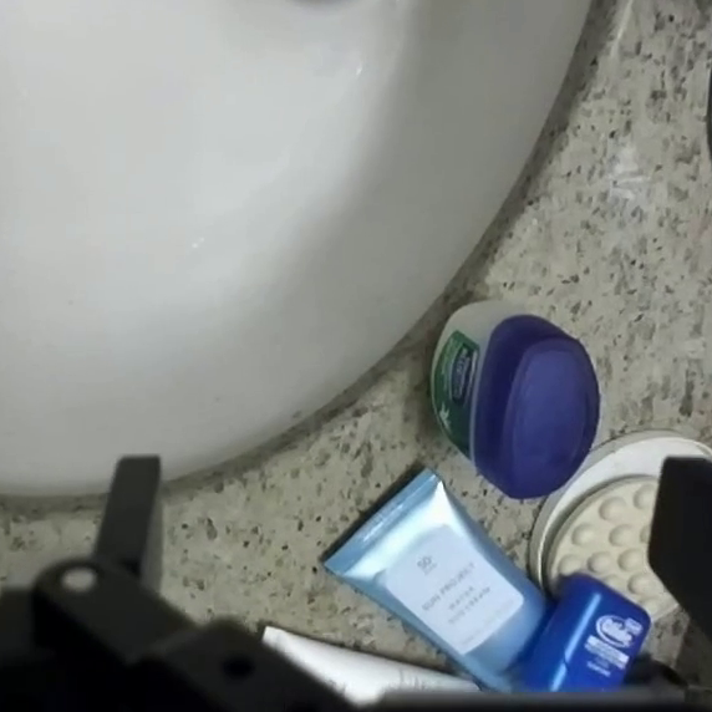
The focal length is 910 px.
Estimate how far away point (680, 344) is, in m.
0.34
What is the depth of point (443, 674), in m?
0.37
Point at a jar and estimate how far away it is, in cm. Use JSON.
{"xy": [534, 406], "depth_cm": 27.2}
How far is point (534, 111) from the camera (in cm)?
30.6
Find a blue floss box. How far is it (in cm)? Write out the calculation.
Location: (586, 635)
Edge pixels: (543, 627), (628, 671)
Apparent span = sqrt((628 - 543)^2 + (671 - 627)^2) = 96 px
Physical span ≈ 3.7 cm
Depth = focal length * physical span / apparent span = 910 * 3.7 / 96 = 35.1 cm
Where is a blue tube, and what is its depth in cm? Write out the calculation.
Location: (449, 576)
Edge pixels: (411, 629), (485, 532)
Apparent span = sqrt((485 - 411)^2 + (629 - 532)^2) = 122 px
Physical span ≈ 4.7 cm
Depth = focal length * physical span / apparent span = 910 * 4.7 / 122 = 35.1 cm
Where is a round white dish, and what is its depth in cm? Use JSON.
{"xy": [611, 520], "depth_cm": 34.7}
